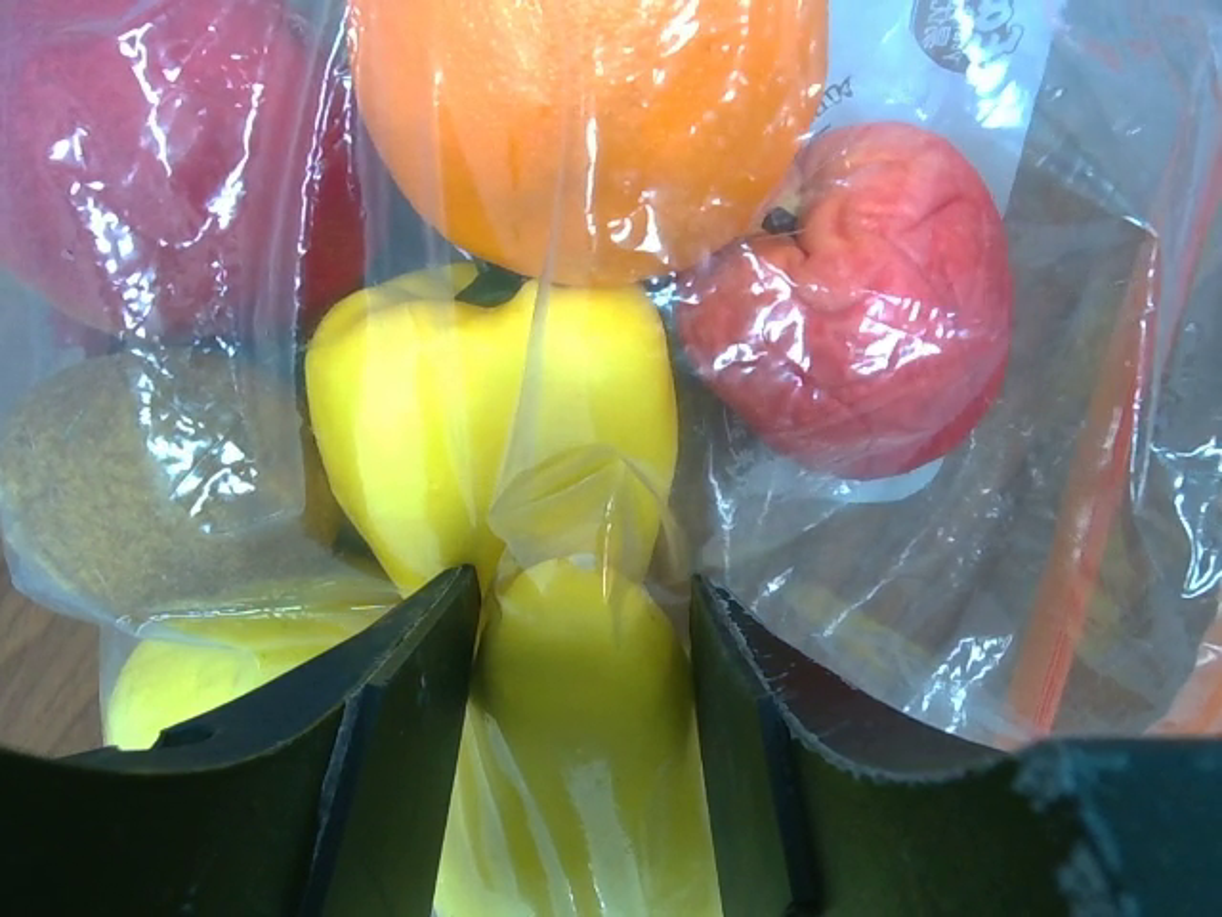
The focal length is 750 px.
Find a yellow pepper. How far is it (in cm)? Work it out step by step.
Pixel: (482, 430)
Edge pixels: (318, 438), (674, 412)
Size in the image = sqrt((674 - 318)^2 + (438 - 412)^2) = 357 px
Actual size ≈ 6.3 cm
Distance = focal length * actual size / size in the image = 750 * 6.3 / 357 = 13.2 cm
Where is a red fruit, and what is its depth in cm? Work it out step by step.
Pixel: (850, 335)
Edge pixels: (754, 429), (985, 190)
Size in the image = sqrt((985 - 754)^2 + (429 - 190)^2) = 332 px
Actual size ≈ 6.7 cm
Distance = focal length * actual size / size in the image = 750 * 6.7 / 332 = 15.1 cm
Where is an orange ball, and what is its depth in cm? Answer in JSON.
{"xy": [583, 142], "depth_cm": 11.5}
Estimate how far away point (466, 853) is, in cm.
13.1
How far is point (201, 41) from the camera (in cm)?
12.8
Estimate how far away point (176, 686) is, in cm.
14.5
